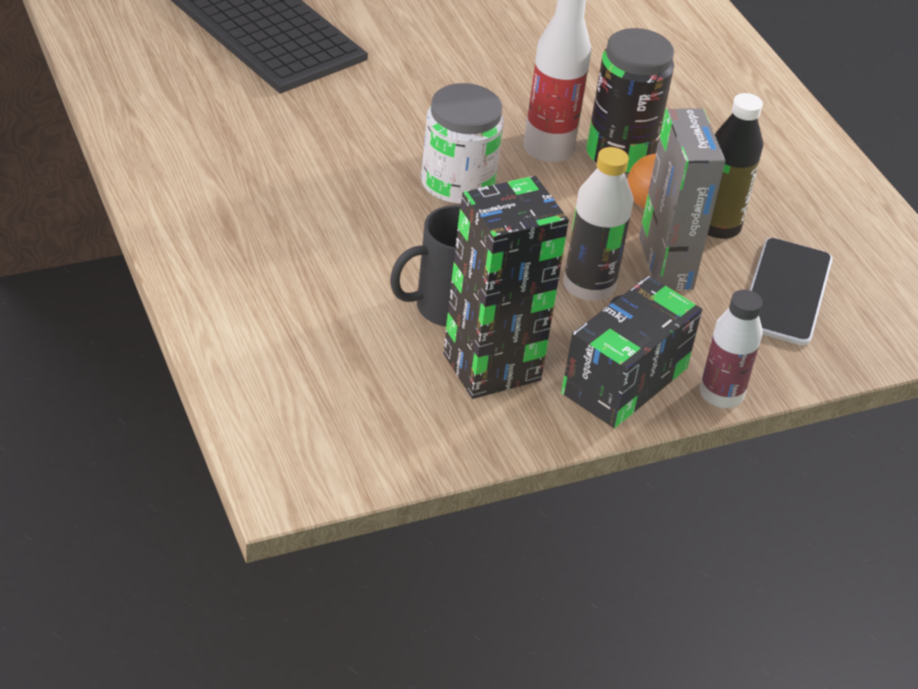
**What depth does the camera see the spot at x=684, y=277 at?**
about 1.88 m

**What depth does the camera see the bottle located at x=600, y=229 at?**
about 1.80 m

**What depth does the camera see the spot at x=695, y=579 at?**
about 2.84 m

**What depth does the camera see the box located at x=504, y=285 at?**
about 1.65 m

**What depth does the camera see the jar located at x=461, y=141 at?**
about 1.90 m

